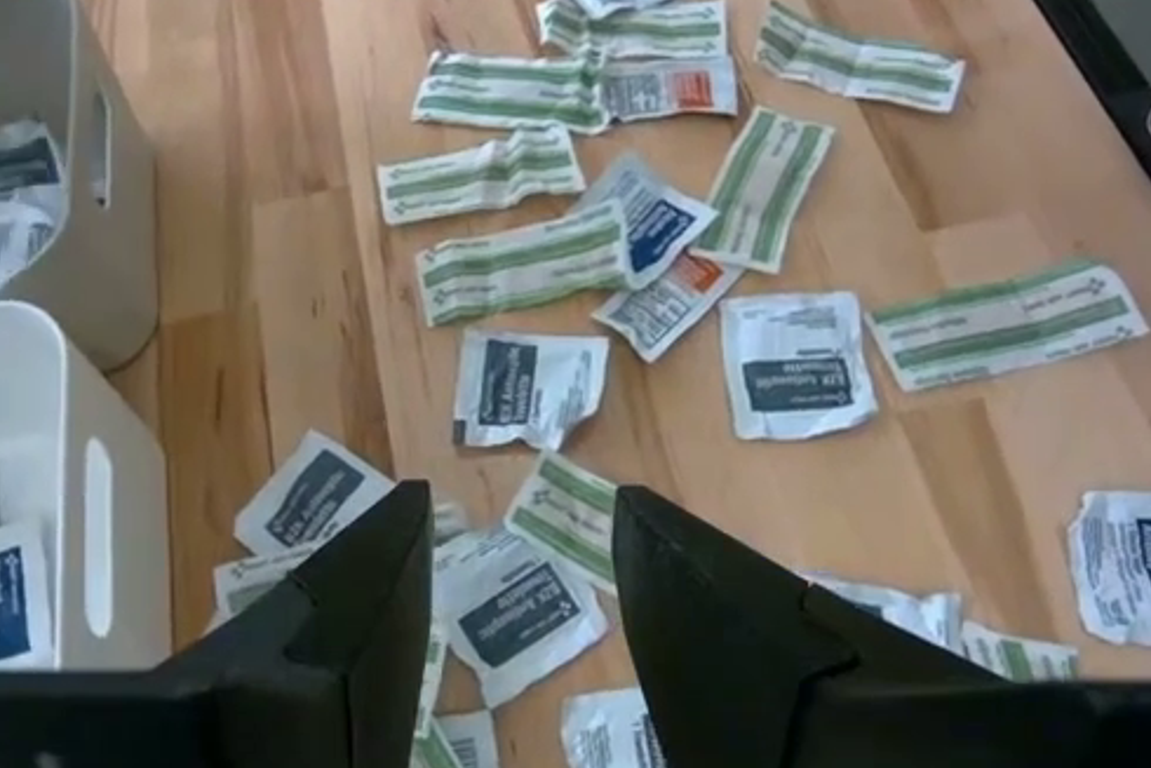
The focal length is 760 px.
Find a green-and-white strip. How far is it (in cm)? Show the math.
Pixel: (1006, 325)
Edge pixels: (883, 355), (1127, 294)
Size in pixels = sqrt((1127 - 883)^2 + (355 - 294)^2) = 252 px
Real size: about 8.8 cm
Depth = focal length * real size / size in pixels = 760 * 8.8 / 252 = 26.5 cm
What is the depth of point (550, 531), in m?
0.261
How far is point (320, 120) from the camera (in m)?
0.343
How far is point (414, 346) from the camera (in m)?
0.297
